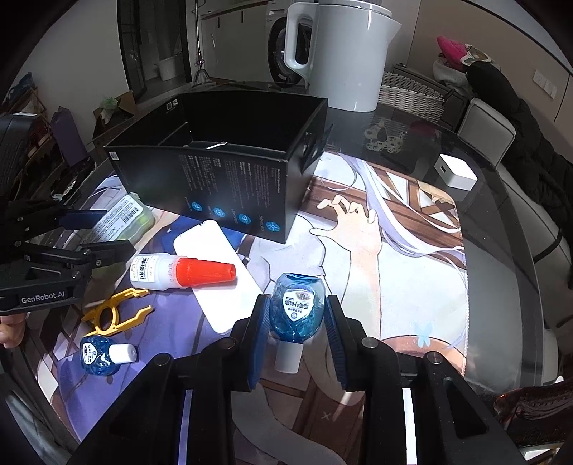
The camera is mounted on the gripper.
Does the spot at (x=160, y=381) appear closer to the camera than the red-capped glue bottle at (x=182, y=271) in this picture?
yes
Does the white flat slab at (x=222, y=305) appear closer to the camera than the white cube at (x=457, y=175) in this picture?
yes
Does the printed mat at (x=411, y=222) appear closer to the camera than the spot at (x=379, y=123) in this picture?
yes
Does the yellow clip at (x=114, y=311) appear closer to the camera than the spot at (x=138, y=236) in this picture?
yes
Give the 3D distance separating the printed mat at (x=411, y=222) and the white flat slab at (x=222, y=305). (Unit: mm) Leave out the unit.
177
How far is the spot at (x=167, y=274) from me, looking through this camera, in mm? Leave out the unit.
121
